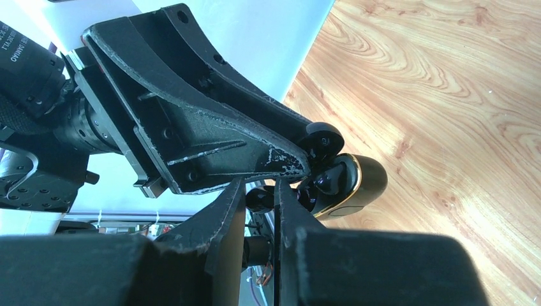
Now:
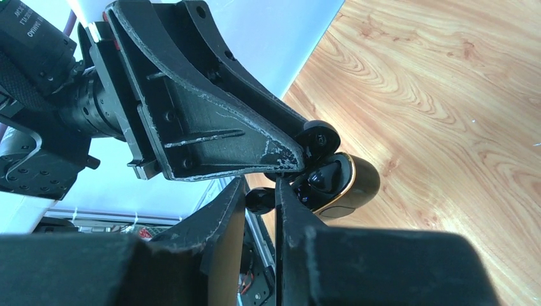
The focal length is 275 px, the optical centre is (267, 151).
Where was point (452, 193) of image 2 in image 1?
[470, 171]
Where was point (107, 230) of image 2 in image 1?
[133, 229]
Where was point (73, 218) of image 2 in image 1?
[98, 220]
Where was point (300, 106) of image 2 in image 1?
[308, 93]
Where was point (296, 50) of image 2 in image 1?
[301, 36]
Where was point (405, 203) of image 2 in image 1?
[421, 184]
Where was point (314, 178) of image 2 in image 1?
moved
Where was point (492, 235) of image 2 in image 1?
[516, 213]
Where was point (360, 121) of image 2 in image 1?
[369, 103]
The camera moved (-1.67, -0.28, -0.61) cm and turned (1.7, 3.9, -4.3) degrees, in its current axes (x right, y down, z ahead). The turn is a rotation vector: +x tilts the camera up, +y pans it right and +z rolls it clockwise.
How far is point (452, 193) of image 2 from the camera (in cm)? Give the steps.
In image 1: (470, 171)
Lens distortion: small
Without the rotation = (470, 171) rotated by (-1.7, -3.9, 4.3) degrees = (441, 192)
Disparity in x = 441 - 452 = -11 px
Pixels from centre = 441 - 267 = 174 px
Depth = (focal length * move right - pixels from centre * move ahead) / disparity = (275 * (-1.67) - 174 * (-0.61)) / (-11) = (-459.25 - (-106.14)) / (-11) = -353.11 / (-11) = 32.1 cm
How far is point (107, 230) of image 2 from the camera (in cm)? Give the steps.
In image 1: (133, 229)
Lens distortion: small
Without the rotation = (133, 229) rotated by (-1.7, -3.9, 4.3) degrees = (102, 230)
Disparity in x = 102 - 107 = -5 px, too small to triangulate
Depth ~ 79.0 cm
